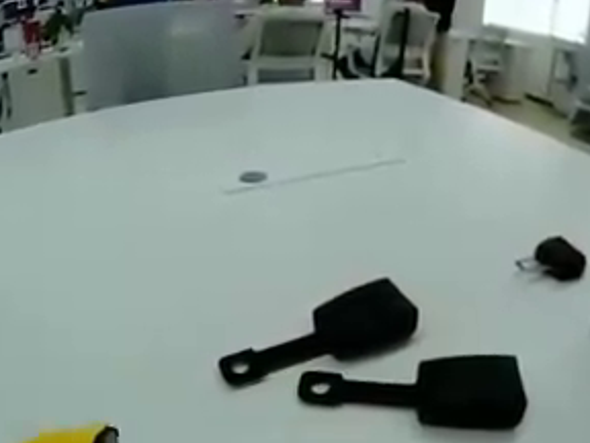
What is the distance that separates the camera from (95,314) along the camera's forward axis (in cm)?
36.1

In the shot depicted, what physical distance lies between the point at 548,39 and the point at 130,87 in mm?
4362

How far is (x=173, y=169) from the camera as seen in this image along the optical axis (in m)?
0.645

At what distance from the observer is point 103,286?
1.304ft

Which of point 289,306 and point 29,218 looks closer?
point 289,306

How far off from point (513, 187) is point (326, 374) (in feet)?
1.495

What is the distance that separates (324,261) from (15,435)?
0.328 m

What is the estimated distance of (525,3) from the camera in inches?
153.51

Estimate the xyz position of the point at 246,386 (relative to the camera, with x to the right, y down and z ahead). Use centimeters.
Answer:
(-3.7, 11.9, 29.8)

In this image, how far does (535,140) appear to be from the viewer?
2.659 feet

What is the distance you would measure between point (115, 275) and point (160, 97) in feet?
2.673

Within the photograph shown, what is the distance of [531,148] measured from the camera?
0.761m

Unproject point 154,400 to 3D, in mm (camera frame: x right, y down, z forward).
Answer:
(-105, 127, 284)

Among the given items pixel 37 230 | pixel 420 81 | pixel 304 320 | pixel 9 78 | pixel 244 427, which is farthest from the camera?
pixel 420 81

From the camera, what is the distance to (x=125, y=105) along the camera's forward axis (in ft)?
3.520

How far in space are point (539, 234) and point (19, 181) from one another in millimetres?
788

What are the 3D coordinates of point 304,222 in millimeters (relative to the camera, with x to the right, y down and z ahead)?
(11, 1, 503)

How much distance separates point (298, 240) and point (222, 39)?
88.0 cm

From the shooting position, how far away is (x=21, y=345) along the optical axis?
0.320 metres

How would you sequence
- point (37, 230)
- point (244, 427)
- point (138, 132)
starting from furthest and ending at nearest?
point (138, 132)
point (37, 230)
point (244, 427)

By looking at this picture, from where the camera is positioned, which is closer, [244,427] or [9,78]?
[244,427]

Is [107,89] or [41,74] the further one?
[41,74]

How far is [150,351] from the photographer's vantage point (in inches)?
12.83
